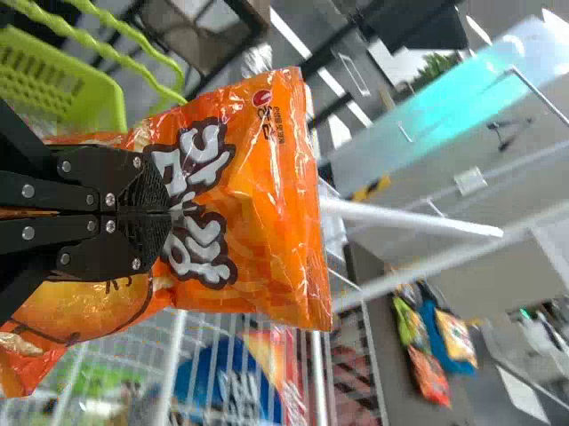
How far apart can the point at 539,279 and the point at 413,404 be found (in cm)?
107.7

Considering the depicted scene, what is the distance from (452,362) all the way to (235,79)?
8.341ft

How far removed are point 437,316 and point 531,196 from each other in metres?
0.645

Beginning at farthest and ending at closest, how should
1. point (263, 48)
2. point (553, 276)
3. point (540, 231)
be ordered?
point (263, 48) → point (553, 276) → point (540, 231)

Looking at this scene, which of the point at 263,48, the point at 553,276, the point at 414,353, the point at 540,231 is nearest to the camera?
the point at 540,231

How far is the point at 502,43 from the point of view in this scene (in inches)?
79.42

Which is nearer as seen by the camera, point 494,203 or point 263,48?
point 494,203

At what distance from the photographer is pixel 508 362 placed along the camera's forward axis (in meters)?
5.322

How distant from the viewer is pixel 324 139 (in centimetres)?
394.0

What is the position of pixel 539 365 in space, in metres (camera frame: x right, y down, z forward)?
(4.353, 2.694, 6.028)

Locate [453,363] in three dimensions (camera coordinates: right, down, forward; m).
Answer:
(0.636, 0.589, 1.336)

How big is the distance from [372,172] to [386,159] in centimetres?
11.6

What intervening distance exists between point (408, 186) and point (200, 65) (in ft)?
4.161

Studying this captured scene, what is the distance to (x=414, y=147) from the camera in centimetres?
199.5

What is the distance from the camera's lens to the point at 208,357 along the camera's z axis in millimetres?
515

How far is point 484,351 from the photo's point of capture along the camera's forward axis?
490.8cm

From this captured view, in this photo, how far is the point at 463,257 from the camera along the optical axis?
18.03 inches

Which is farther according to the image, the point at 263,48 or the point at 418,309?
the point at 263,48

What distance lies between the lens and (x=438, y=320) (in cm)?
134.5

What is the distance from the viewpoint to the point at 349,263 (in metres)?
1.274

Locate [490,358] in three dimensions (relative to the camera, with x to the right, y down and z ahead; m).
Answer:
(2.860, 2.110, 4.918)

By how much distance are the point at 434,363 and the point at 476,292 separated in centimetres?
76.8
